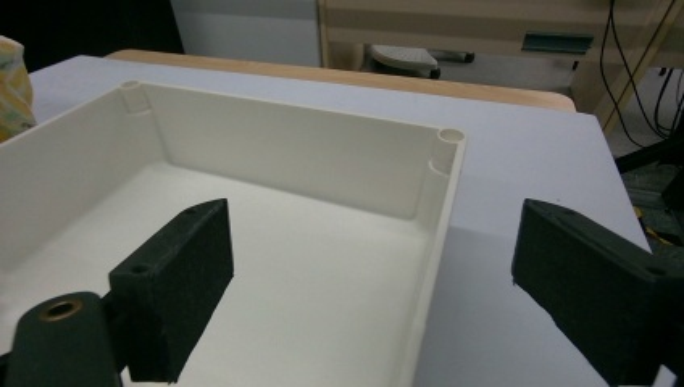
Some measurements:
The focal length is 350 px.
| depth difference (the spot at (534, 65) farther than the spot at (462, 295)) | 180.8 cm. |
| the spot at (302, 45) depth | 154.1 cm. |
| camera-to-spot at (229, 157) distance | 31.7 cm. |
| sensor-to-spot at (145, 99) distance | 31.1 cm. |
